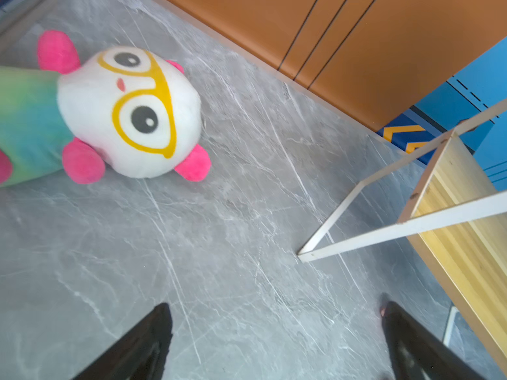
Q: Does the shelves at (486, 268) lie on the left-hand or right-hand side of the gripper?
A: right
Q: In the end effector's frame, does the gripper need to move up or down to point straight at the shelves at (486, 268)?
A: down
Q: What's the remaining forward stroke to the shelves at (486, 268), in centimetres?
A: 8.9
